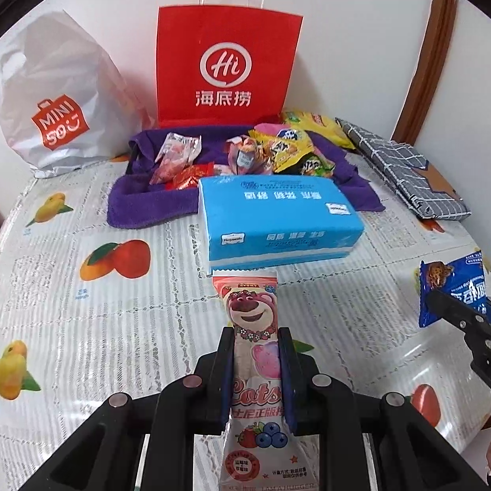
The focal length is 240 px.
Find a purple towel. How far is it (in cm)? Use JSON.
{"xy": [137, 204], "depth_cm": 23.2}
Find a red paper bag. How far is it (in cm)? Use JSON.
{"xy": [198, 75], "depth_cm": 28.9}
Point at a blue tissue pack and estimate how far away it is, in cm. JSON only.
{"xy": [255, 220], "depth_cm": 19.9}
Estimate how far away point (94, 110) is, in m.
0.24
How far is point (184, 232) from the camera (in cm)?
25.6
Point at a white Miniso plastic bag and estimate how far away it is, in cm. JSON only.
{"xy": [88, 113], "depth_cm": 24.3}
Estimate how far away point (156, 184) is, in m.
0.29
